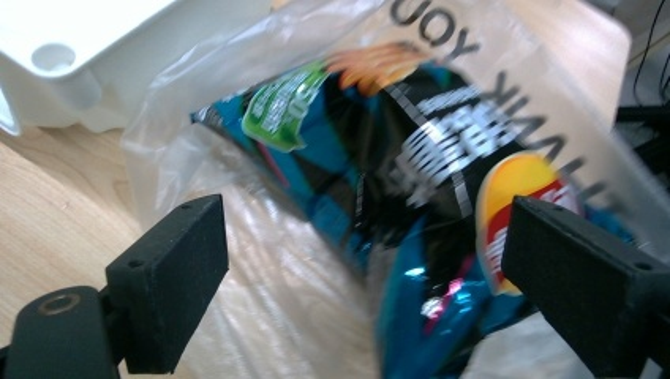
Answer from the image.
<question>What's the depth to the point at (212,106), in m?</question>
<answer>0.190 m.</answer>
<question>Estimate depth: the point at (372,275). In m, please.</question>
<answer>0.164 m.</answer>
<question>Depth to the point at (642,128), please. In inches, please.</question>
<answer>46.0 in.</answer>
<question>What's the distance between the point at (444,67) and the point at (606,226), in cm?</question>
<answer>10.9 cm.</answer>
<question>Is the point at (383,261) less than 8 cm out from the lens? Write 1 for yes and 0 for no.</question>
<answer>0</answer>
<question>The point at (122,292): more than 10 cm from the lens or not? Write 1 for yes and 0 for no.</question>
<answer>0</answer>
